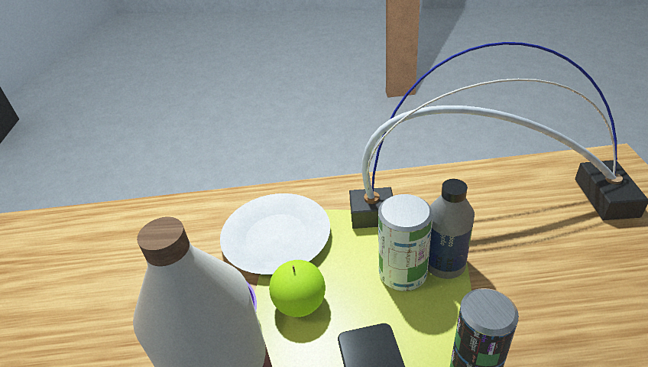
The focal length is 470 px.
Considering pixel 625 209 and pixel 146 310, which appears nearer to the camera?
pixel 146 310

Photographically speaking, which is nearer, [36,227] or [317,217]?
[317,217]

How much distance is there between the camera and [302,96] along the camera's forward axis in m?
2.89

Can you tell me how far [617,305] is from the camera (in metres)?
0.59

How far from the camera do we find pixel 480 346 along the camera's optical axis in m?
0.45

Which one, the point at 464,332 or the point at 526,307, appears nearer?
the point at 464,332

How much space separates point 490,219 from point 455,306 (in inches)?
6.91

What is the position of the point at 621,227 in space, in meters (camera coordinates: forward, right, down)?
(0.686, 0.434, 0.064)

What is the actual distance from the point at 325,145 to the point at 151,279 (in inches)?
85.88

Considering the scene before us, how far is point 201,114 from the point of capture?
9.285 ft

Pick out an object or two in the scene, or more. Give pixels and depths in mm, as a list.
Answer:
- can [404, 241]: 564 mm
- bottle [450, 230]: 580 mm
- plate [274, 232]: 729 mm

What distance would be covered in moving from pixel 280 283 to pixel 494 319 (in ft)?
0.84

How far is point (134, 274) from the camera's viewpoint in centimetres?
69.5

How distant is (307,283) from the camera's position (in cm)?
57.8

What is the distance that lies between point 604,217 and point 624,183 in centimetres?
6.0

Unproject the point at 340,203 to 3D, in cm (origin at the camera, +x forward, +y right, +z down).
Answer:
(77.4, 2.7, 3.3)

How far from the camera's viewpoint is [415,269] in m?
0.60

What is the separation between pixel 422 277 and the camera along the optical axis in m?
0.62
